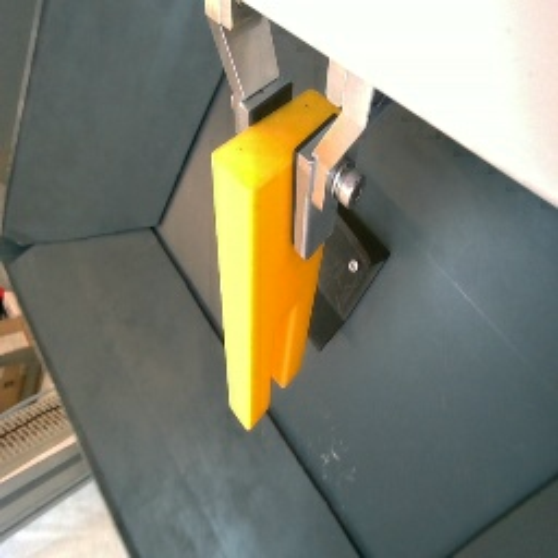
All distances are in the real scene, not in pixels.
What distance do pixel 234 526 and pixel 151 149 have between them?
15.57 inches

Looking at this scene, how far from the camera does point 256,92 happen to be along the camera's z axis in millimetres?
129

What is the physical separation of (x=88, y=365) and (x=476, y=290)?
1.596 ft

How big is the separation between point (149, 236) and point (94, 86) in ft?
0.582

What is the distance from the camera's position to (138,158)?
49.1 cm

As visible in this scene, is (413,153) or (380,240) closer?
(413,153)

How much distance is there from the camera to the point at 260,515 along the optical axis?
41.6cm

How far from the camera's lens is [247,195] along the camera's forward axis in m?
0.116

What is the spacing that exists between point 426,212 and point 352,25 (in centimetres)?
29.8

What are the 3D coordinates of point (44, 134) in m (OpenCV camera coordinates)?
(-0.315, -0.150, 0.465)

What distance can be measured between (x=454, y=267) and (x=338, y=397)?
17.1 cm

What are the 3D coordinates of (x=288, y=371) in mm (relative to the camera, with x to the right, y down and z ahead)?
(11, 47, 232)

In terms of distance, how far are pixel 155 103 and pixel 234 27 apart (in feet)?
1.285

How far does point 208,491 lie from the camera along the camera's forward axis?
42.4 centimetres

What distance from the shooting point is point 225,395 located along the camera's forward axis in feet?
1.519

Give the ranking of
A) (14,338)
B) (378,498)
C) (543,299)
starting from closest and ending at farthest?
(543,299) < (378,498) < (14,338)

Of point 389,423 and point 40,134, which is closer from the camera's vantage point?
point 389,423

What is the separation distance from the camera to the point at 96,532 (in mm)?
477

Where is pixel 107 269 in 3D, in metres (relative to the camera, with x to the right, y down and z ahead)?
(-0.256, -0.011, 0.527)

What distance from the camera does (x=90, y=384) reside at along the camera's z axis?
46.6 centimetres

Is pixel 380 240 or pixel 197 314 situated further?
pixel 197 314

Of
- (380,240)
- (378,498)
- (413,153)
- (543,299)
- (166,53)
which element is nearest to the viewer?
(543,299)

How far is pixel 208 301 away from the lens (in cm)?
50.6
